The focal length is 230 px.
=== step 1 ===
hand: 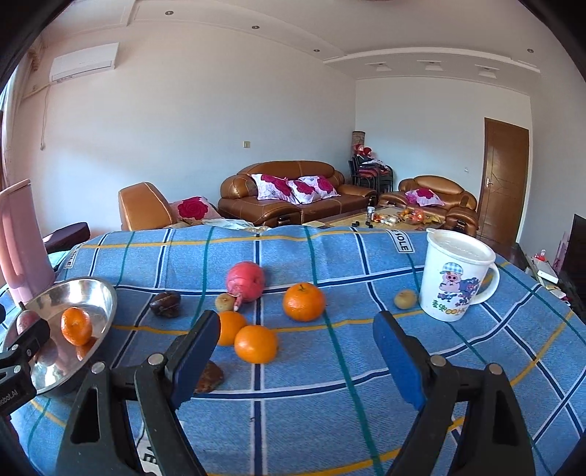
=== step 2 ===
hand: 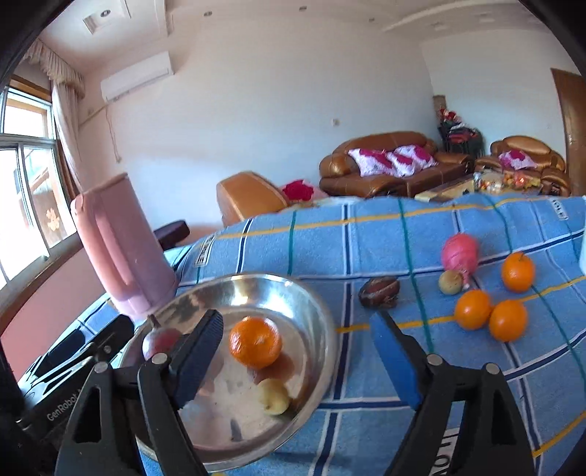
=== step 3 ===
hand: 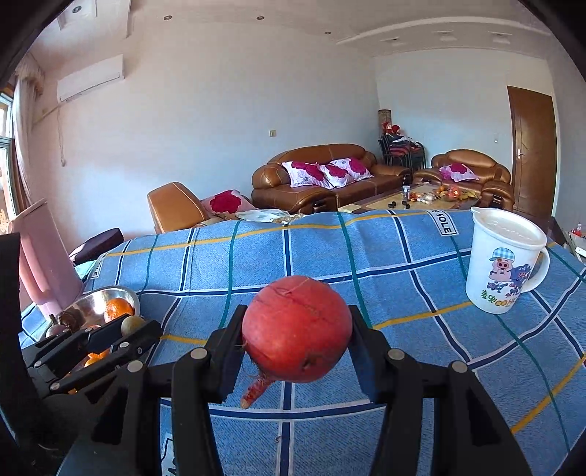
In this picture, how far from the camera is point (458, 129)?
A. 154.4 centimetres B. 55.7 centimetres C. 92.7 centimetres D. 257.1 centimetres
D
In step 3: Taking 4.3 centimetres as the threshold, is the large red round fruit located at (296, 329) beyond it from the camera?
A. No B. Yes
B
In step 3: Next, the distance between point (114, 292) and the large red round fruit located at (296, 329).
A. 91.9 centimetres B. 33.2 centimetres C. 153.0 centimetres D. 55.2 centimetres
B
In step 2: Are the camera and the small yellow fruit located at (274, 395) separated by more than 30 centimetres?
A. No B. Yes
A
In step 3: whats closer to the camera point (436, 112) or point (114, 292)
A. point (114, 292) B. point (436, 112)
A
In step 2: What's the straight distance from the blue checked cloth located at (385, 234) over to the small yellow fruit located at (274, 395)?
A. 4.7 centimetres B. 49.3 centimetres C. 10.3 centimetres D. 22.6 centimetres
D
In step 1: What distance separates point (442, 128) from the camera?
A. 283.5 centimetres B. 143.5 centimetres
A
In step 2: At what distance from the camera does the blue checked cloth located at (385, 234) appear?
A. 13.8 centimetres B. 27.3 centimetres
B
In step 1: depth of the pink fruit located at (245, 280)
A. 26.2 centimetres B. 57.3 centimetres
A
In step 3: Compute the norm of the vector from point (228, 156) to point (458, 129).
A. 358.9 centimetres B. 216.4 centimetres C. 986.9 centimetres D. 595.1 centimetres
A
